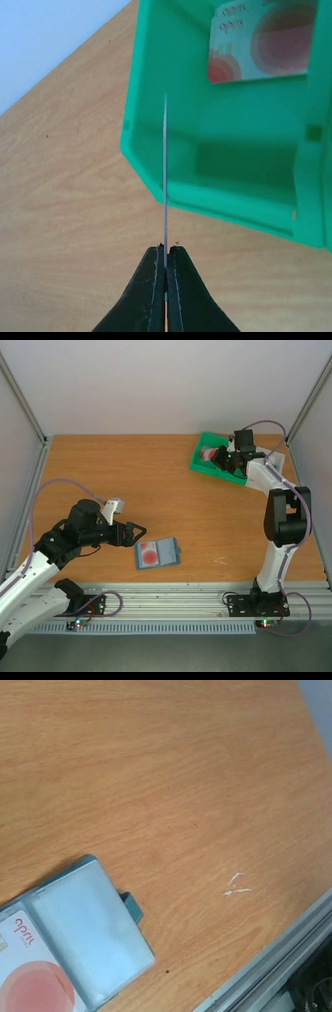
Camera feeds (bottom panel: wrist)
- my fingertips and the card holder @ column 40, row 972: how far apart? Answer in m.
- 0.187 m.
